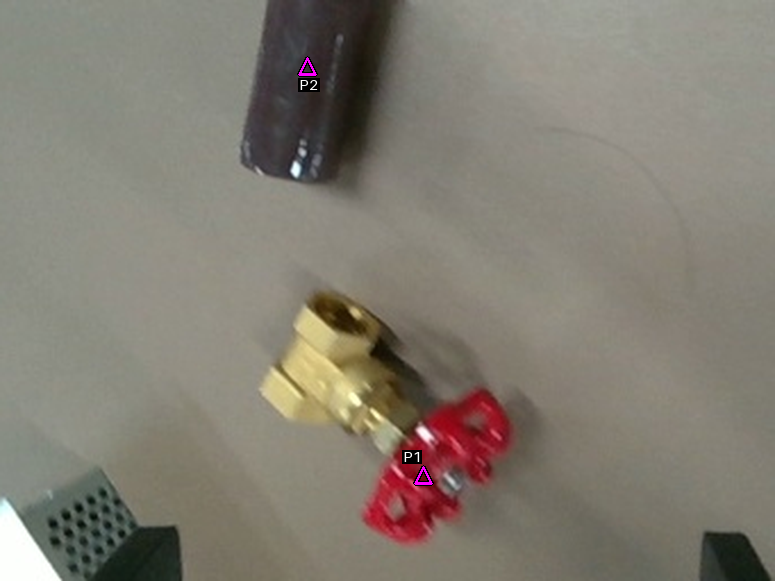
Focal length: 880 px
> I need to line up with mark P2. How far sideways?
Left 4.2 centimeters.
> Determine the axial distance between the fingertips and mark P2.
9.1 centimeters.
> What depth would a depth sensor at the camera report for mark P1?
23.5 centimeters.
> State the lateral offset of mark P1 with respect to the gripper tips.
Left 0.9 centimeters.
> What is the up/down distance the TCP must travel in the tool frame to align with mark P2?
Up 10.5 centimeters.
